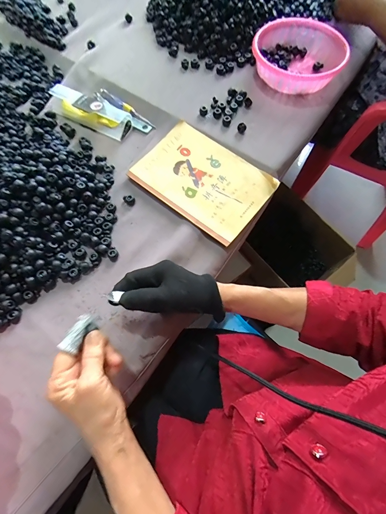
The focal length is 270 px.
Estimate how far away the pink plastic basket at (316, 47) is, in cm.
50.1
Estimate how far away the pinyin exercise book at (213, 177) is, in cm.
43.9
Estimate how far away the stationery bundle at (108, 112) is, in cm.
49.2
